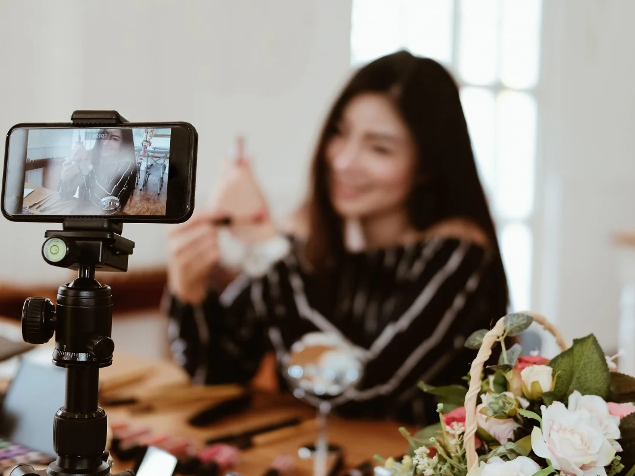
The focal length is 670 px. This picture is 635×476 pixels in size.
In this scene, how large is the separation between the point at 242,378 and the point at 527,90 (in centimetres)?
295

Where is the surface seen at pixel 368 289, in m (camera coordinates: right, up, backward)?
(0.11, -0.11, -1.44)

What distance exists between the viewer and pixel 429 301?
48.5 inches

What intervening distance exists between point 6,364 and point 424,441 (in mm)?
923

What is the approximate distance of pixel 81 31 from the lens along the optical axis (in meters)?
2.34

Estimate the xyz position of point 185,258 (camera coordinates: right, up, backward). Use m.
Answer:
(-0.24, -0.04, -1.24)

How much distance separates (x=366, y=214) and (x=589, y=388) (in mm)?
955

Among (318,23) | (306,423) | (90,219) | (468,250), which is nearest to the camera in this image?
(90,219)

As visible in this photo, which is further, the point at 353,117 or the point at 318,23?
the point at 318,23

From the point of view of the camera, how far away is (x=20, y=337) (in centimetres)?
131

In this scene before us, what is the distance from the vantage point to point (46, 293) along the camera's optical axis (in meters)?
2.26

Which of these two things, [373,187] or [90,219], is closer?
[90,219]

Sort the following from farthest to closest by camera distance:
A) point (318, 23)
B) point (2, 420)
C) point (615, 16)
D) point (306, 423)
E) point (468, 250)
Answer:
point (615, 16) → point (318, 23) → point (468, 250) → point (306, 423) → point (2, 420)

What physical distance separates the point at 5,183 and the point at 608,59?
404cm

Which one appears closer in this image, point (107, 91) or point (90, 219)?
point (90, 219)

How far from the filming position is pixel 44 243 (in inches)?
16.8

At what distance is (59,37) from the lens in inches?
93.2

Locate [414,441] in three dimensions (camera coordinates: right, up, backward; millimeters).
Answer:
(75, -158, -518)

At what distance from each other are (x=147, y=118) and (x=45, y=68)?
0.40 meters

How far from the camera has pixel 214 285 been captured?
246 centimetres

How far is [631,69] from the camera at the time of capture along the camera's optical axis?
3965 mm

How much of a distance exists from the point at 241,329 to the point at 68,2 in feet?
5.13

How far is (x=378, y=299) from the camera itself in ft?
4.66
